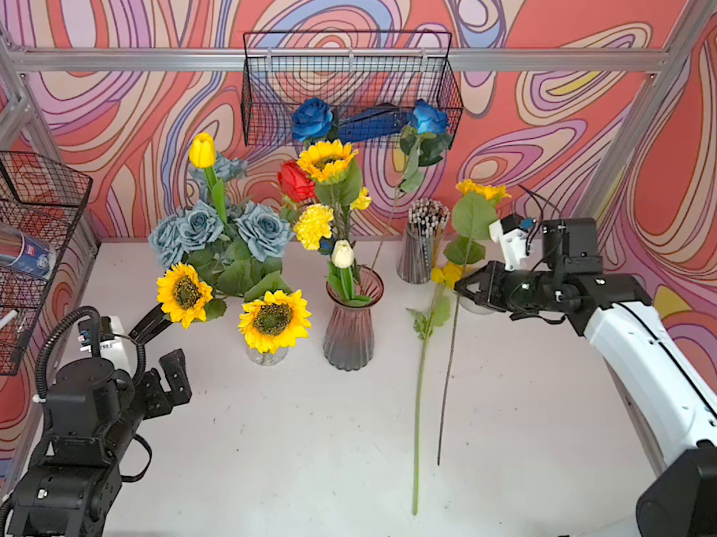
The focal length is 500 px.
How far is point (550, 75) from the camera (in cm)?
95.9
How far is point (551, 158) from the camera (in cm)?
109.8
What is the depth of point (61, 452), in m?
0.51
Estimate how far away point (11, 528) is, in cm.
45.5
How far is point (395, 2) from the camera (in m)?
0.87
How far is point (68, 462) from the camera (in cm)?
51.2
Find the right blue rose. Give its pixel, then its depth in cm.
(426, 139), 77.6 cm
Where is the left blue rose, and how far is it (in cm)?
(312, 118), 75.5 cm
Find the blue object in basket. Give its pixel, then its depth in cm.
(382, 120), 90.8 cm
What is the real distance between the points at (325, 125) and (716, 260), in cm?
67.6
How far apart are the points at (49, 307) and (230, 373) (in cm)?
42.7
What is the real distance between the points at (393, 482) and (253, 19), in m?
0.84
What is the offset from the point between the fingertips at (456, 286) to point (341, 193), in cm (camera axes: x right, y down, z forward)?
-19.2, -14.2, -6.1
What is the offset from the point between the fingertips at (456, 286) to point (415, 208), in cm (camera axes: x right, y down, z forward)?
-2.5, -16.0, 19.8
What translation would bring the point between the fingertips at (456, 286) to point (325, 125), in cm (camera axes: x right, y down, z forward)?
-21.8, -24.4, -6.8
